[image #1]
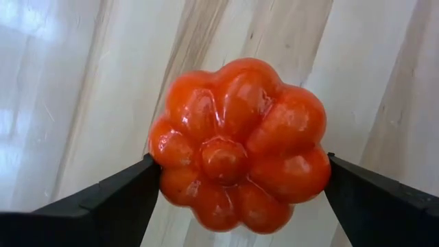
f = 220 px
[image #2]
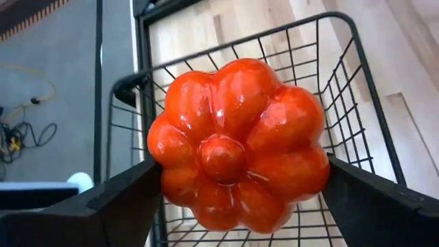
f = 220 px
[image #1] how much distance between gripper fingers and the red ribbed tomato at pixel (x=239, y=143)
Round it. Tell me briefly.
Roughly 0.03 m.

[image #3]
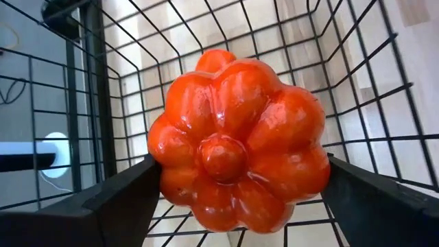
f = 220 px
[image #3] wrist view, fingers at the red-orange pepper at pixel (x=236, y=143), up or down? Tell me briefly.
Up, in its own frame.

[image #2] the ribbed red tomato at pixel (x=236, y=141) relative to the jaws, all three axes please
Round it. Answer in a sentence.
That's 0.00 m to the left, 0.02 m up and 0.02 m back.

